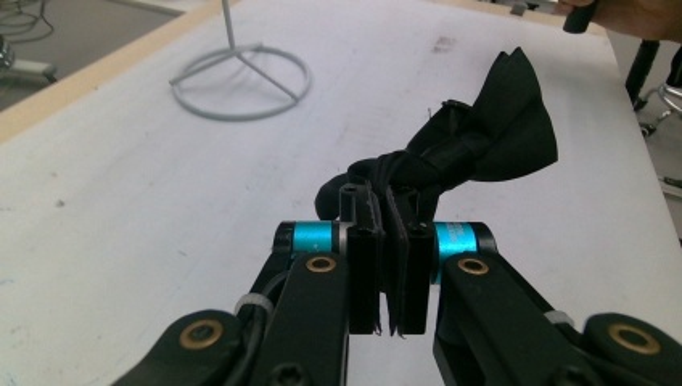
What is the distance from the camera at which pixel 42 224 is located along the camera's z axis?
22.9 centimetres

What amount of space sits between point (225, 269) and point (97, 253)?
0.272 ft

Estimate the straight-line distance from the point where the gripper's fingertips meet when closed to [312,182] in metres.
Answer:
0.158

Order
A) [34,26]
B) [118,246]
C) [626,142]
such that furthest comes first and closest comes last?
[34,26] → [626,142] → [118,246]

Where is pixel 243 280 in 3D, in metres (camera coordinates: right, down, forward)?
(-0.059, 0.053, 0.211)

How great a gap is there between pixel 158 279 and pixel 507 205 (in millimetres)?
245

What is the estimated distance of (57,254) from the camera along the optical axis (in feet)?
0.706

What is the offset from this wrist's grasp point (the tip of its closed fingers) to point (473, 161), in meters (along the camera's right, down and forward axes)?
(0.037, -0.018, 0.008)

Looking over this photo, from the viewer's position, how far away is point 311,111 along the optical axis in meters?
0.329

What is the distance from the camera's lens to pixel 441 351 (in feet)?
0.244

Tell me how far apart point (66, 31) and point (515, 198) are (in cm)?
231.3

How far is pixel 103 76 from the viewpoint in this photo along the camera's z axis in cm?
38.1

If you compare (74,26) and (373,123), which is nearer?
(373,123)

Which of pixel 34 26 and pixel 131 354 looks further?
pixel 34 26

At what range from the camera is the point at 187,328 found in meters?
0.056

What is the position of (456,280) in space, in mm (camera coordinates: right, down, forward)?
(22, 17, 66)

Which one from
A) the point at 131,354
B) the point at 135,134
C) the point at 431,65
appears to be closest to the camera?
the point at 131,354

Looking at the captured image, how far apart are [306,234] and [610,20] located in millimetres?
467

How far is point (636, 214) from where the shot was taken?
265 millimetres

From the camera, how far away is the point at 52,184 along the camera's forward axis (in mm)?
253

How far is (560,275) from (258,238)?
19.9 cm

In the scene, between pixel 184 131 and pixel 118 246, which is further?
pixel 184 131

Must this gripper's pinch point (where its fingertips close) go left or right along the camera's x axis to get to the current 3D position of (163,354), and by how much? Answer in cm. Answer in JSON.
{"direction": "left", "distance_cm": 3.6}

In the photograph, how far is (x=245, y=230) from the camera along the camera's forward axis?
0.234m

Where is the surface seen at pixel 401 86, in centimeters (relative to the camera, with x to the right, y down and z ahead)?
(6.3, -11.2, 36.8)

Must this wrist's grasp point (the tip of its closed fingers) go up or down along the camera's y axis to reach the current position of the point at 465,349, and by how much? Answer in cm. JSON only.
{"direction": "down", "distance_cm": 2.5}

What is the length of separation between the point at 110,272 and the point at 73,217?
0.058m
